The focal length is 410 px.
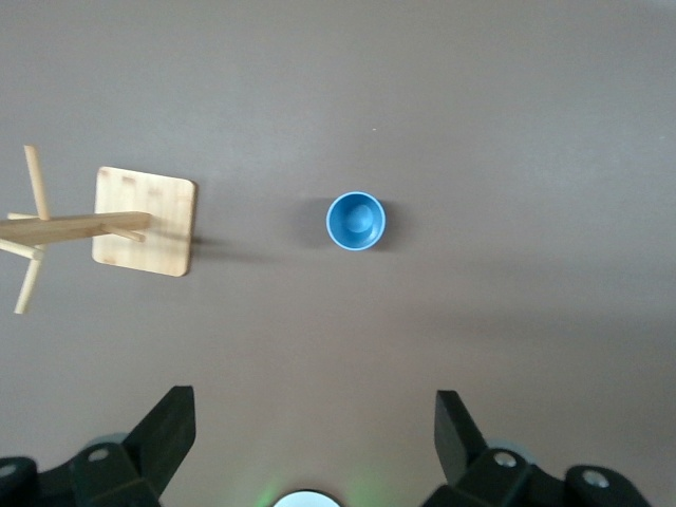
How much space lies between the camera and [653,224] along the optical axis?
2.076 feet

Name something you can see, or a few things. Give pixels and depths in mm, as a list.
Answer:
- cup [356, 221]: 650 mm

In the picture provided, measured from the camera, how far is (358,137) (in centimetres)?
63.9

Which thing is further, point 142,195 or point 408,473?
point 408,473

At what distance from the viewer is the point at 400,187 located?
0.647m

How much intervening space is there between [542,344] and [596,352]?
0.089 m

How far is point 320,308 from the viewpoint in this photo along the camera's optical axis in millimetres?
683

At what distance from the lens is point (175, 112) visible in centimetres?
64.9

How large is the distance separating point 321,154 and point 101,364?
53.3 cm

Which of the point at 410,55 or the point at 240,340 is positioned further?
the point at 240,340

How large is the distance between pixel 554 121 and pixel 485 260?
9.20 inches

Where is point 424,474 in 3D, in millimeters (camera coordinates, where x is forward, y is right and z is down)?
(716, 146, 381)

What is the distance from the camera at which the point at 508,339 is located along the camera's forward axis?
0.672 m

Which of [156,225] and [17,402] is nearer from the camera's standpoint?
[156,225]

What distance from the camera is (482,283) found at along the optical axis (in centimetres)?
66.1

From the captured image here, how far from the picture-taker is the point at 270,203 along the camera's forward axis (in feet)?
2.172

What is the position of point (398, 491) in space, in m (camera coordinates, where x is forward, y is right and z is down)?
(0.724, 0.102, 0.416)

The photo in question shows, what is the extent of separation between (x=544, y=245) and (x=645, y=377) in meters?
0.282
